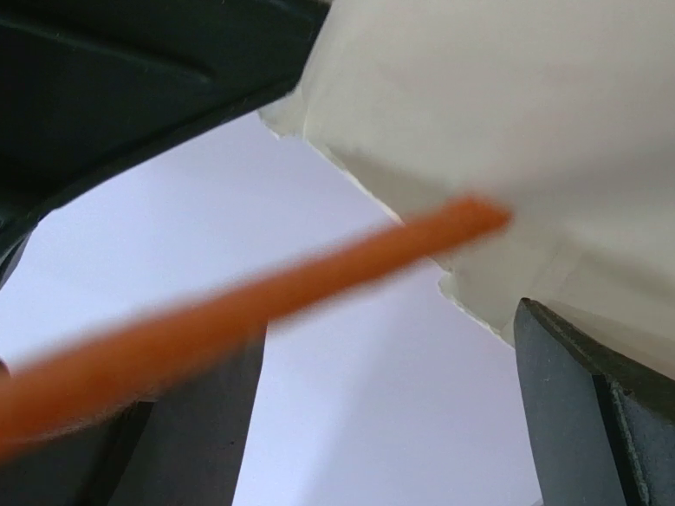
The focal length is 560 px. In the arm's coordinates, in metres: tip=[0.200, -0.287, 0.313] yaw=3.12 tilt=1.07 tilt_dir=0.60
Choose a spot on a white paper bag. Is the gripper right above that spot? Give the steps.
White paper bag: at (660, 75)
Spot straight below the gripper: (537, 209)
Offset right in the image ~ -0.010 m, after correcting for the viewing angle (in raw pixels, the point is right of the landing spot)
Offset up in the image ~ 0.027 m
Image right, in the arm's axes = (cos(yaw), sin(yaw)) = (cos(3.12), sin(3.12)) = (-1.000, 0.022)
Image up, in the arm's axes = (-sin(yaw), cos(yaw)) = (-0.022, -1.000)
Move = offset right * image right + offset up * image up = -0.010 * (-1.000, 0.022) + 0.027 * (-0.022, -1.000) = (0.009, -0.027) m
Target = tip + move = (0.200, -0.287) + (0.009, -0.027) = (0.209, -0.314) m
Length of the move = sqrt(0.009**2 + (-0.027)**2) = 0.028 m
Lined up (within 0.02 m)? 0.028 >= 0.02, so no
